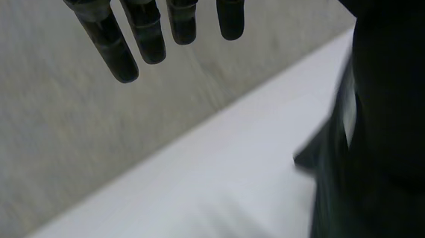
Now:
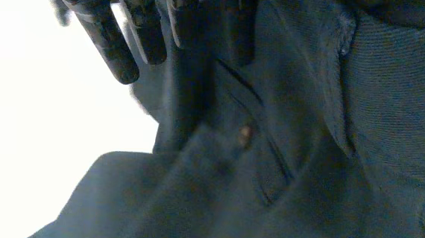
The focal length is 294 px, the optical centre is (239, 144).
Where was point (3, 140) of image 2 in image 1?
[234, 61]
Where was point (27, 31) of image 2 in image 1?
out of view
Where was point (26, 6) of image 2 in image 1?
out of view
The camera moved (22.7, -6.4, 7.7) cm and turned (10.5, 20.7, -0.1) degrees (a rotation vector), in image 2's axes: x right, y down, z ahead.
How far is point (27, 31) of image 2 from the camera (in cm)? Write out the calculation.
In image 1: out of view, so can't triangulate
Depth by eye ≈ 61.7 cm
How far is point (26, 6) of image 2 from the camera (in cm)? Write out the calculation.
In image 1: out of view, so can't triangulate
Depth by eye ≈ 60.9 cm
